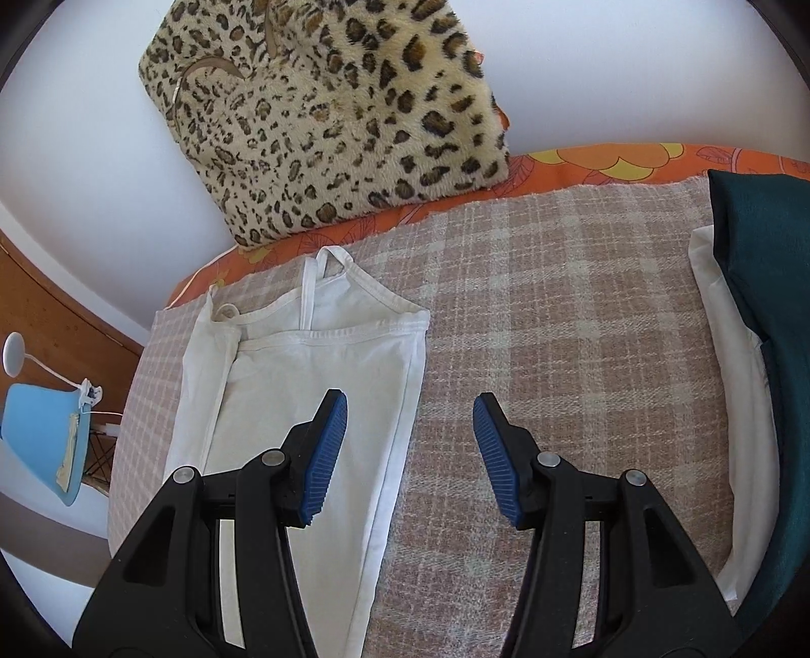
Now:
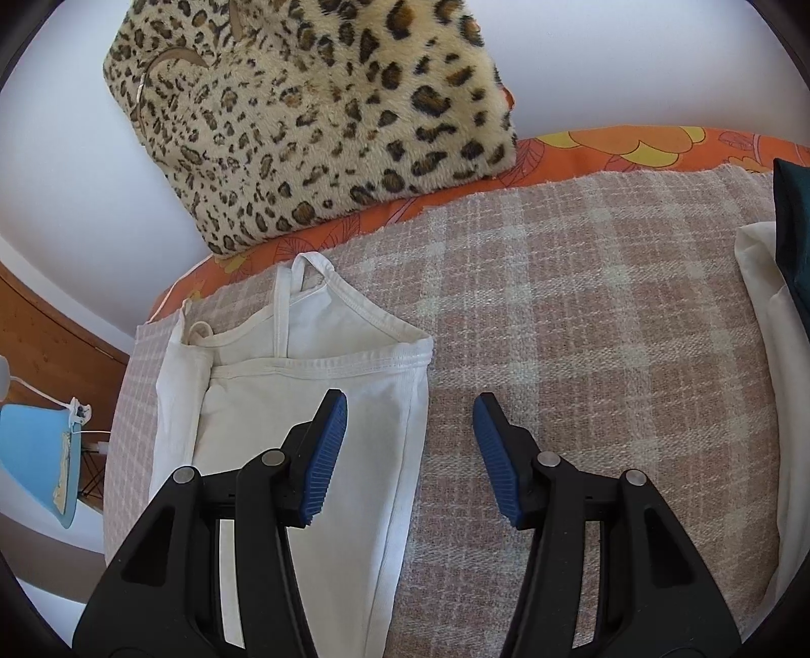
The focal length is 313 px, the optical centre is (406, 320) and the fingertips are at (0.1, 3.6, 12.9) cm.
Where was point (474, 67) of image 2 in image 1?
[474, 96]
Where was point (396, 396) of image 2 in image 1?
[400, 352]
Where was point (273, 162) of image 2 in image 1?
[301, 167]
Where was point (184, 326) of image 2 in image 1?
[212, 307]
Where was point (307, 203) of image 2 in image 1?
[330, 204]
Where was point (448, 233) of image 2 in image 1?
[448, 234]
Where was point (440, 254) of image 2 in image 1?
[440, 250]
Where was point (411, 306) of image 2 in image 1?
[415, 290]
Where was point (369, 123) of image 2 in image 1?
[386, 140]
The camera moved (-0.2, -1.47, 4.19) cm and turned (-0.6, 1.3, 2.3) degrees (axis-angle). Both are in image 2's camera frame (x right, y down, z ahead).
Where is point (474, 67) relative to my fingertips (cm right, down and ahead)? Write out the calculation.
Same point in image 1: (474, 96)
Lens distortion: too large to triangulate
Estimated depth ≈ 14.0 cm
Right of the camera ≈ 4.1 cm
Down from the camera ≈ -15.3 cm
From the fingertips = (right, down, depth) - fingertips = (4.1, -15.3, 14.0) - (0.1, 3.6, 12.9) = (4.0, -18.9, 1.1) cm
Is that point where the fingertips would close? no
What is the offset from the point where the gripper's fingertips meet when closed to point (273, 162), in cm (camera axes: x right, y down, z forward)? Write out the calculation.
Same point in image 1: (301, 167)
Lens distortion: too large to triangulate
Estimated depth ≈ 22.5 cm
Right of the camera ≈ -11.4 cm
Down from the camera ≈ -13.5 cm
From the fingertips = (right, down, depth) - fingertips = (-11.4, -13.5, 22.5) - (0.1, 3.6, 12.9) = (-11.5, -17.1, 9.6) cm
Is that point where the fingertips would close? no
